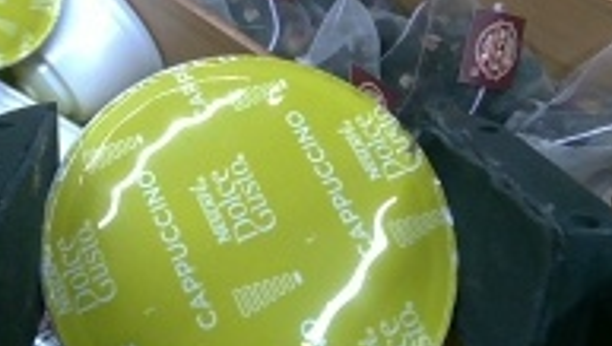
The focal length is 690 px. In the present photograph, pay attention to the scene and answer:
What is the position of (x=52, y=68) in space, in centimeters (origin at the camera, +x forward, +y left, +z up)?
(18.7, 7.2, 3.0)

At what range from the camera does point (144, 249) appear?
75mm

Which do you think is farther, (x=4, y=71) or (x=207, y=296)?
(x=4, y=71)

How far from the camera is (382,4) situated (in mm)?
215

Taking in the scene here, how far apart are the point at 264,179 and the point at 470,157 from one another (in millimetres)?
26

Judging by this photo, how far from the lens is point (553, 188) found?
82 millimetres

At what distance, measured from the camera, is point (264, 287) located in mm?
76

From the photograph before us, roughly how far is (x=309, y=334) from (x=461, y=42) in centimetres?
13.6

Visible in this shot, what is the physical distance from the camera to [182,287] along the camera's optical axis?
75 millimetres

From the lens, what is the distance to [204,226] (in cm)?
7.7

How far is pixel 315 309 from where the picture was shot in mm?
77

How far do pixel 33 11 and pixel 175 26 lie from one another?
39 mm

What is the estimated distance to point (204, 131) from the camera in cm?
8.1

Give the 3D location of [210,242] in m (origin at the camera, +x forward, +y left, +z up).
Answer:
(0.077, 0.011, -0.008)

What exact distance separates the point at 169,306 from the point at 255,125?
2.4 centimetres

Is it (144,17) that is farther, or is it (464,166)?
(144,17)

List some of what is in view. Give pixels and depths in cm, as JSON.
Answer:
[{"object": "coffee capsule", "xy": [248, 255], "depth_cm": 7.7}]
